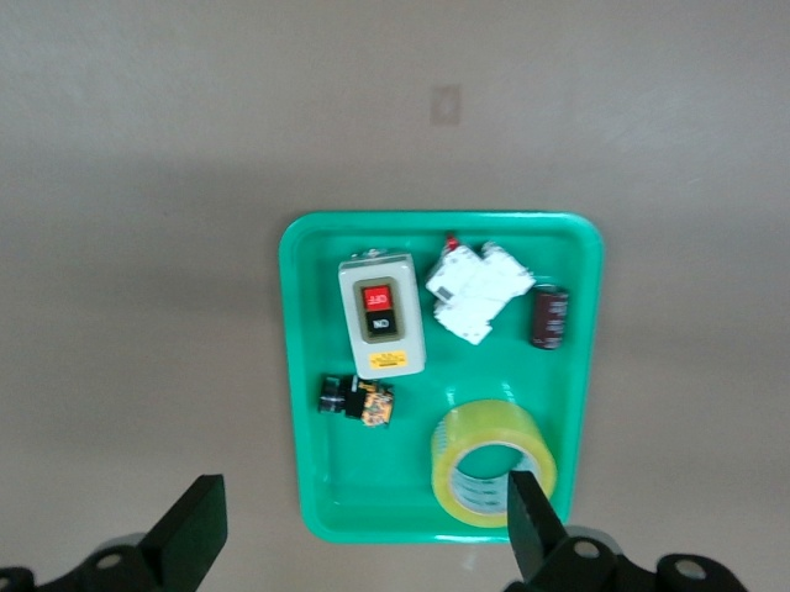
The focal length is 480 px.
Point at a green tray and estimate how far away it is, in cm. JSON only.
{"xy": [365, 492], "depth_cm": 49.6}
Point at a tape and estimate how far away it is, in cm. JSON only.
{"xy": [478, 424], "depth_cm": 42.6}
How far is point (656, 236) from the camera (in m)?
0.407
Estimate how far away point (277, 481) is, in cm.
49.3
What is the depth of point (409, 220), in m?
0.390
